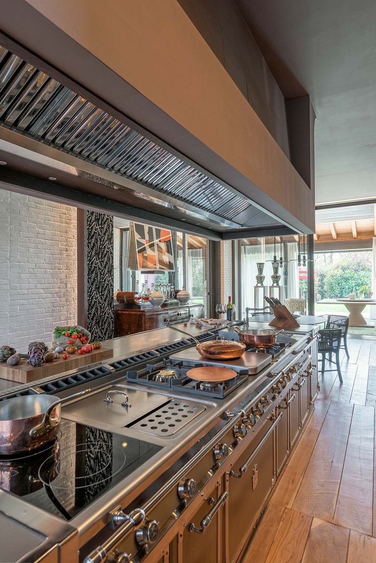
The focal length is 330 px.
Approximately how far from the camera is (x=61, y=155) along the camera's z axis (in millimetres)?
1259

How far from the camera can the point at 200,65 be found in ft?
4.42

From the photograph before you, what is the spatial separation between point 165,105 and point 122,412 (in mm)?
1161

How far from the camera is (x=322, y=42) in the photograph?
7.70 ft

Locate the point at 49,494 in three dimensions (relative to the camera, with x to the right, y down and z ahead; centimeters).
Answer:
(-34, 53, 82)

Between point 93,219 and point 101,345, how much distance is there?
323 cm

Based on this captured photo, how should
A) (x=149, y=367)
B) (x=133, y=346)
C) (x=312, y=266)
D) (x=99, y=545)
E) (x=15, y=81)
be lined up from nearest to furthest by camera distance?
(x=99, y=545), (x=15, y=81), (x=149, y=367), (x=133, y=346), (x=312, y=266)

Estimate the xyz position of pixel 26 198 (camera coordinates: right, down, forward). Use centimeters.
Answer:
(-223, -115, 459)

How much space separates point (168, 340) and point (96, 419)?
1.29m

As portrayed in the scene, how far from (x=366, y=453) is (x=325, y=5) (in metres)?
3.31

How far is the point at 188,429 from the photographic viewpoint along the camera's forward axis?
120 centimetres

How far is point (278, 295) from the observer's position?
8.15 metres

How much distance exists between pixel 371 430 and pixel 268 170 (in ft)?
9.08

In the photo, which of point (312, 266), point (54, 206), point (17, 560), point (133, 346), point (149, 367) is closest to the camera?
point (17, 560)

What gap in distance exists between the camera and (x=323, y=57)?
8.29 feet

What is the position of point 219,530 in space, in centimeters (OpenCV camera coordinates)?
(13, 101, 134)

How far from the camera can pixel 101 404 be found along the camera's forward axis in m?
1.44

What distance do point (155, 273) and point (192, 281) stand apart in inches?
54.7

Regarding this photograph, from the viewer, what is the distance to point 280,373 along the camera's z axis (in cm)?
218

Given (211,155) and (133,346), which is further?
(133,346)

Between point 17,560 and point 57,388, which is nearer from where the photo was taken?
point 17,560

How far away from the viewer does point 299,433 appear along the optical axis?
2.92 m

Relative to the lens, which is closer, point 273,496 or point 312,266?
point 273,496
